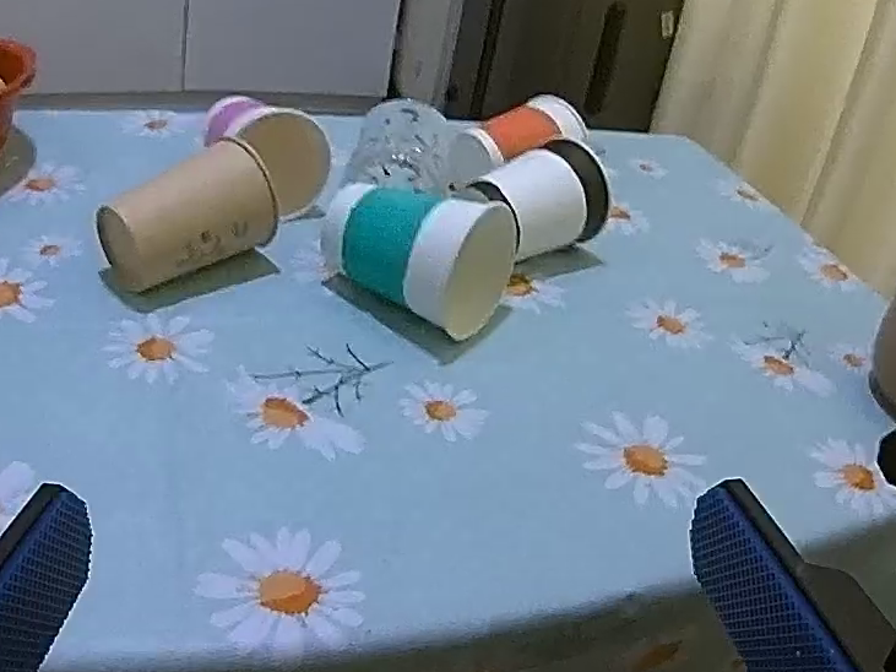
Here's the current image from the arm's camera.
the teal-banded cup @ (436, 254) measured width: 6.2 centimetres
the teal-banded cup @ (436, 254) tip-to-tip length: 10.4 centimetres
estimated width of the brown paper cup @ (211, 205): 5.7 centimetres
the brown paper cup @ (211, 205) major axis length: 10.0 centimetres
distance between the brown paper cup @ (211, 205) and the teal-banded cup @ (436, 254): 12.5 centimetres
